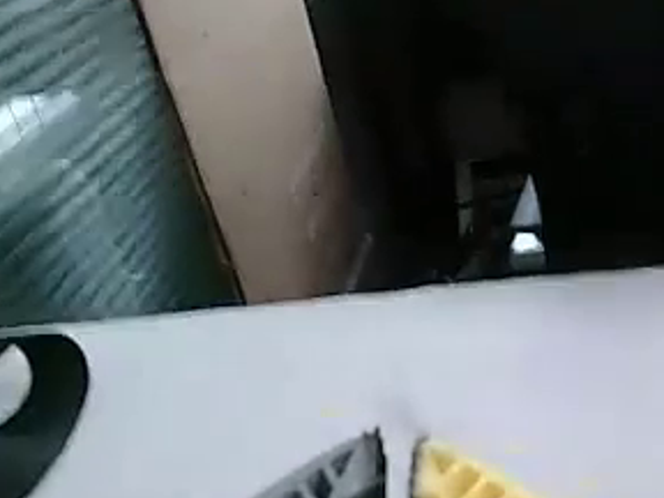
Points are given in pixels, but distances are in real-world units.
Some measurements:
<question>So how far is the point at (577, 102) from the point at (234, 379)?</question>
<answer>Around 12.1 in, point to point.</answer>
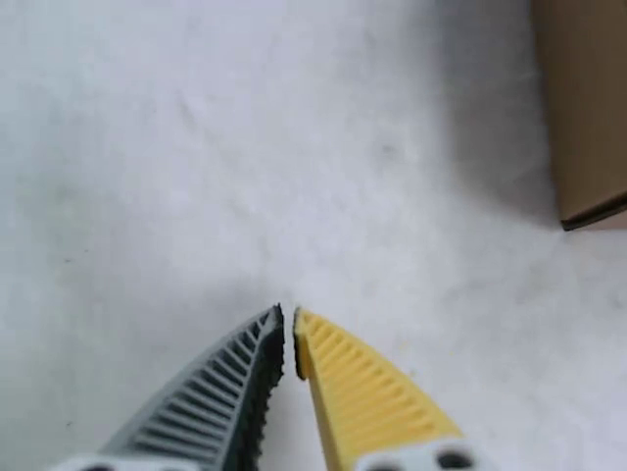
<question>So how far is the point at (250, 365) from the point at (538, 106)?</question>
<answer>Around 6.1 in, point to point.</answer>
